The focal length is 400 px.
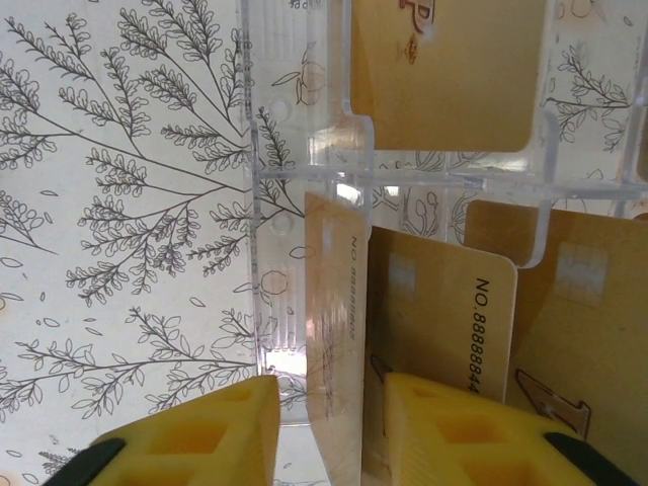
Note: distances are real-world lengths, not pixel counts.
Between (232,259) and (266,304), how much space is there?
0.066 ft

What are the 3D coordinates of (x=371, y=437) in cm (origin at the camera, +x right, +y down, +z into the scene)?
(1.1, 4.9, 9.9)

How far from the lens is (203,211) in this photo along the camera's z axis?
0.13 metres

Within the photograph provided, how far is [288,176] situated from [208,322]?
59 millimetres

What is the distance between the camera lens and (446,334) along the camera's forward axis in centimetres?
8.3

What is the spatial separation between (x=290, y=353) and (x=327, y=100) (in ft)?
0.29

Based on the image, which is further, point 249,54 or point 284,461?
point 284,461

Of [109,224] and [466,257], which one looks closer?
[466,257]

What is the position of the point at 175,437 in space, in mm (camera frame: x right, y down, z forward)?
(-26, 34, 69)

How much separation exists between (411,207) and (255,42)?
2.86 inches

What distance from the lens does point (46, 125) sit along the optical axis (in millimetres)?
120

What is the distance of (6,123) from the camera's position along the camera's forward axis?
11.9 centimetres

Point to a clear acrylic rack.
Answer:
(295,172)

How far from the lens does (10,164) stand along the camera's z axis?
122 millimetres

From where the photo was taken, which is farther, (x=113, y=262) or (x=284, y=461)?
(x=284, y=461)

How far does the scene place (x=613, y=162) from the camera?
0.463 feet

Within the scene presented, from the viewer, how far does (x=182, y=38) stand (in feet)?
0.39

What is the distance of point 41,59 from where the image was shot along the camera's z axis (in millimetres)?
116
